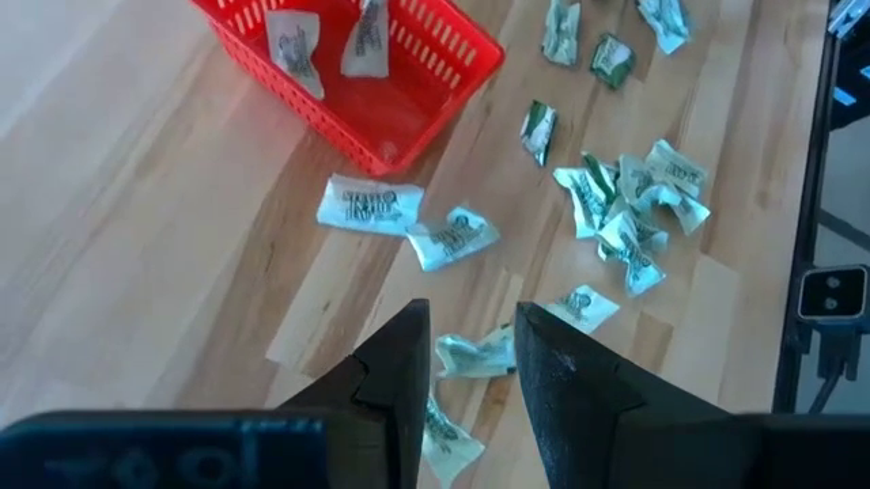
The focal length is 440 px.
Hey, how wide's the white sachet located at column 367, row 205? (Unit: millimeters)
33 mm

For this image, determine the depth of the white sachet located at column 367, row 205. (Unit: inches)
10.9 in

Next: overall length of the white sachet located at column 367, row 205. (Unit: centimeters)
6.0 cm

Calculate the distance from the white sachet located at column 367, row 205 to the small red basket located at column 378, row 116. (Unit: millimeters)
68 mm

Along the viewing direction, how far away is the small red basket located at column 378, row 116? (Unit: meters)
0.300 m

